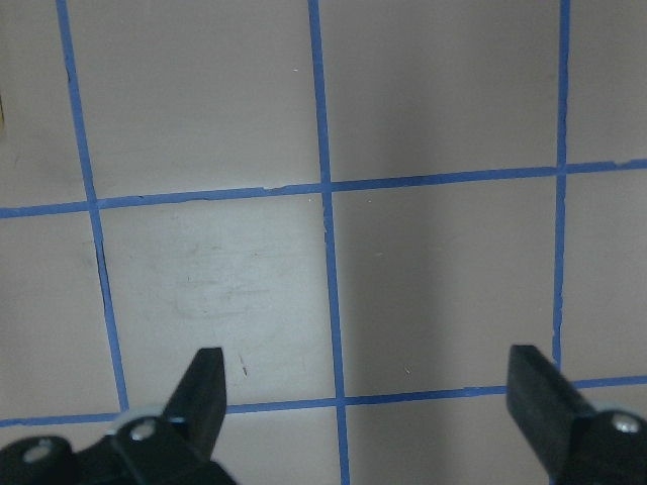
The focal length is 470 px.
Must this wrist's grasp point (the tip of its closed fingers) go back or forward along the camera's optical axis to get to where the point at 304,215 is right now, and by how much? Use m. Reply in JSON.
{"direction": "forward", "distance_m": 0.325}

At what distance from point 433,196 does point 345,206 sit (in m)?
0.090

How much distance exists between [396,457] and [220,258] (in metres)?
0.299

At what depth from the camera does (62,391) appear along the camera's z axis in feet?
1.698

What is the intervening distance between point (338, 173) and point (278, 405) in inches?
10.36

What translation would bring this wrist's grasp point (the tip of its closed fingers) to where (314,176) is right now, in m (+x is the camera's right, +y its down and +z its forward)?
(-0.028, -0.104, 0.318)

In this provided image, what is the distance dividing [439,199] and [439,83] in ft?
0.374

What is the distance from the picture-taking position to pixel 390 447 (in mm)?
534

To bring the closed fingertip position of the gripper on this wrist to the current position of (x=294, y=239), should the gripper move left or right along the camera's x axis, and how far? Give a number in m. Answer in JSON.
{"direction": "left", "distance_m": 0.050}

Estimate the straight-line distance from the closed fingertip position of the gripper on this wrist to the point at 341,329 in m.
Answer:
0.353

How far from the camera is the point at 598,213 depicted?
1.600 ft

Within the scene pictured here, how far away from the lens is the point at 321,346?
1.676 feet

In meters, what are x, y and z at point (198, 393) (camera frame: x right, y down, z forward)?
(-0.033, 0.038, 0.118)

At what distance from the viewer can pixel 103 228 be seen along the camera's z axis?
1.591ft

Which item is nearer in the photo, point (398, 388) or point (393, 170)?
point (393, 170)

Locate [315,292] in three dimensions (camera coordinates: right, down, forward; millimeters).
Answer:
(-17, 54, 500)

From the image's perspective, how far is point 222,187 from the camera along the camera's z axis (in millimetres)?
478

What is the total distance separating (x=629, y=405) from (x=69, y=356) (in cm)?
62.1

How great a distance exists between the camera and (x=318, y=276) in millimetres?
496

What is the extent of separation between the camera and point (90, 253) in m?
0.489

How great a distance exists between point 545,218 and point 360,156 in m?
0.202

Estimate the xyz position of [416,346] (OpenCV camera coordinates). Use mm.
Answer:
(91, 114, 512)

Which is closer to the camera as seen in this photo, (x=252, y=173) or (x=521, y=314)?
(x=252, y=173)

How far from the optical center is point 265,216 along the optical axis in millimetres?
484
